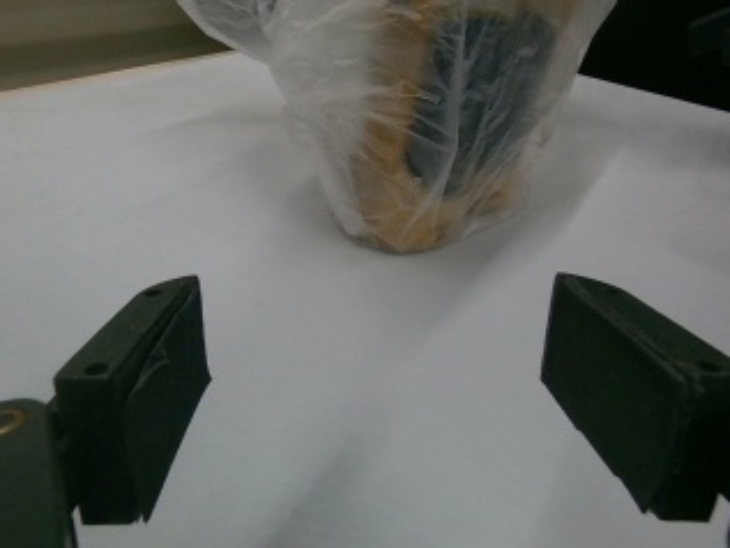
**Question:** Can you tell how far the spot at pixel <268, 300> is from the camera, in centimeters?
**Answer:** 22.2 centimeters

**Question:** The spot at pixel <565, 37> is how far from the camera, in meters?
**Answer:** 0.253 meters

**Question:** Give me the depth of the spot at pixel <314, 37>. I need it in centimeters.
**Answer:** 22.0 centimeters

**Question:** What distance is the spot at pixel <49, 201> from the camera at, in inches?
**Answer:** 10.3 inches

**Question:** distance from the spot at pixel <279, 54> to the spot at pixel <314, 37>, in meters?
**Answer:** 0.027 meters

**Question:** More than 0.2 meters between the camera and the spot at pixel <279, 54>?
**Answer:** yep

